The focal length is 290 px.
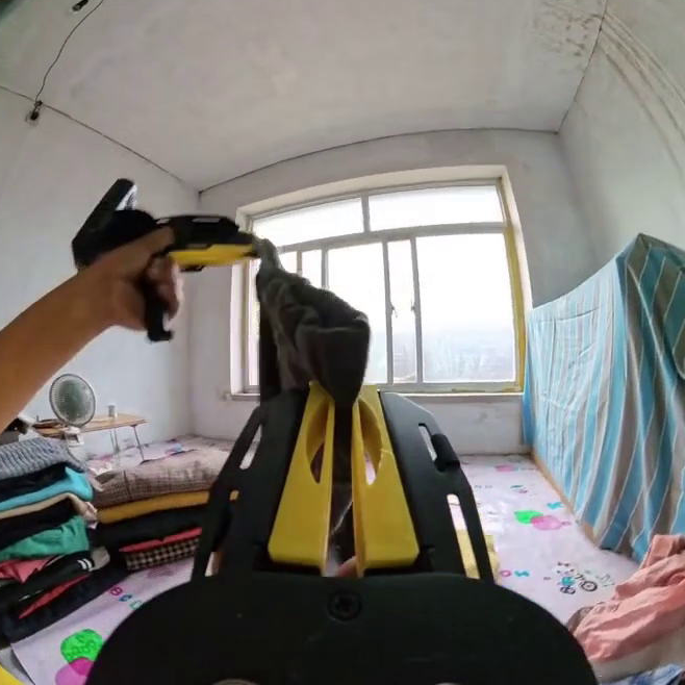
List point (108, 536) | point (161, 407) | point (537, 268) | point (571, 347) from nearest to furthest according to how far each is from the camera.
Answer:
point (108, 536) < point (571, 347) < point (537, 268) < point (161, 407)

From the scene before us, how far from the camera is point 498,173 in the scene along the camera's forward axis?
243.8 centimetres

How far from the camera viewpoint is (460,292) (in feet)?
8.778

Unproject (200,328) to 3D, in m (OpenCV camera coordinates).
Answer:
(-1.674, -0.195, 3.233)

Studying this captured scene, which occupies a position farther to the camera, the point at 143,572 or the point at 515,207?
the point at 515,207

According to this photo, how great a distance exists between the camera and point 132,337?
2545 millimetres

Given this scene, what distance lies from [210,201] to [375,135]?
2.139 meters

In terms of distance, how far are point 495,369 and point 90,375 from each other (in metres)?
3.804

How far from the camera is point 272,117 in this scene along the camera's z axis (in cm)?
232.9

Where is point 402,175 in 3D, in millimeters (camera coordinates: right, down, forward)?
(597, -1684, 2684)

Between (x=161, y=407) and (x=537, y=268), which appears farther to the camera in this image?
(x=161, y=407)

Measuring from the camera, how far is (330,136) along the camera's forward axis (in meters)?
2.672

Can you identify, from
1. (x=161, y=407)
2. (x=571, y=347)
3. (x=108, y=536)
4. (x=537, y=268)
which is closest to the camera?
(x=108, y=536)

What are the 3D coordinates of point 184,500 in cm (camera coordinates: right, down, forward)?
(-67.9, 65.6, 102.2)

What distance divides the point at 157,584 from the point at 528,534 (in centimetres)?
164.9

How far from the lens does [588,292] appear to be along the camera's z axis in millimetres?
1177

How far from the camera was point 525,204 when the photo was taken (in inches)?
88.49

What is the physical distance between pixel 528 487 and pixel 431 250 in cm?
223.2

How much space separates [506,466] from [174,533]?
7.403 ft

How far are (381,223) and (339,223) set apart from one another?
462 mm

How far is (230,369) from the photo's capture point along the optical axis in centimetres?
306.6

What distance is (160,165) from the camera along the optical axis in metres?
2.742

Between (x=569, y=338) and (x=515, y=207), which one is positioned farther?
(x=515, y=207)
